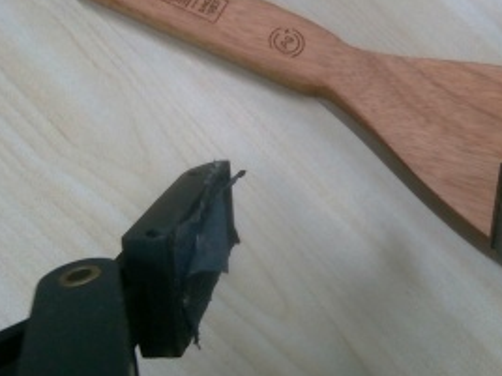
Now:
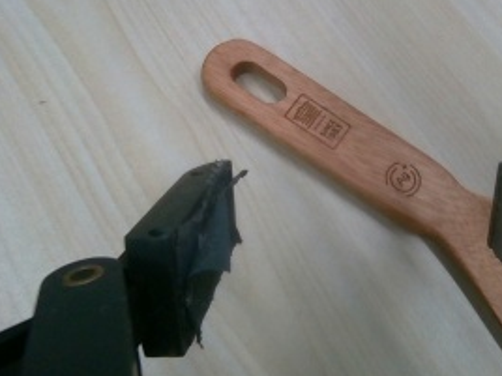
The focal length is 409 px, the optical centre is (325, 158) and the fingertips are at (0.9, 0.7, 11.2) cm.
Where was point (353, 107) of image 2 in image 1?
out of view
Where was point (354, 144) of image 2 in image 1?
[235, 17]
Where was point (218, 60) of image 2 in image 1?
out of view
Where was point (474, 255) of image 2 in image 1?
[366, 101]
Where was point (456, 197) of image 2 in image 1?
[340, 52]
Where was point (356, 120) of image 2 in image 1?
out of view
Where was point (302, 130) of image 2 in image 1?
[180, 9]
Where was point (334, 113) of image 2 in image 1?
out of view
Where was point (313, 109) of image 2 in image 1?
out of view
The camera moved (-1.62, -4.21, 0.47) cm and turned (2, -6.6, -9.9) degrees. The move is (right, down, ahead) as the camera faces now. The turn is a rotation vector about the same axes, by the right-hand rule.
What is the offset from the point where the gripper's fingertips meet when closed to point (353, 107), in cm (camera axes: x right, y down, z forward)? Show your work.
Match in image 1: out of view, so can't triangulate
Estimated depth ≈ 14.3 cm
Right of the camera = (x − centre x) × depth ÷ focal length = (353 − 325) × 14.3 ÷ 409 = 1.0 cm
Down from the camera = (y − centre y) × depth ÷ focal length = (107 − 158) × 14.3 ÷ 409 = -1.8 cm
Offset = (right, down, depth) − fingertips = (1.0, -1.8, 14.3) − (0.9, 0.7, 11.2) = (0.1, -2.5, 3.1) cm
Between the fingers? no
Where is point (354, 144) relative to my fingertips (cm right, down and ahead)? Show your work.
Match in image 1: (235, 17)
Lens distortion: small
Without the rotation = (235, 17) rotated by (-2, 6.6, 9.9) degrees = (307, 26)
Parallax in y = 26 − 144 = -118 px
Pixels from centre = 26 − 158 = -132 px
Depth = (focal length × move down − pixels from centre × move ahead) ÷ parallax = (409 × (-4.21) − (-132) × 0.47) ÷ (-118) = (-1721.89 − (-62.04)) ÷ (-118) = -1659.85 ÷ (-118) = 14.1 cm
Right of the camera = (x − centre x) × depth ÷ focal length = (354 − 325) × 14.1 ÷ 409 = 1.0 cm
Down from the camera = (y − centre y) × depth ÷ focal length = (144 − 158) × 14.1 ÷ 409 = -0.5 cm
Offset = (right, down, depth) − fingertips = (1.0, -0.5, 14.1) − (0.9, 0.7, 11.2) = (0.1, -1.2, 2.9) cm
Between the fingers? no
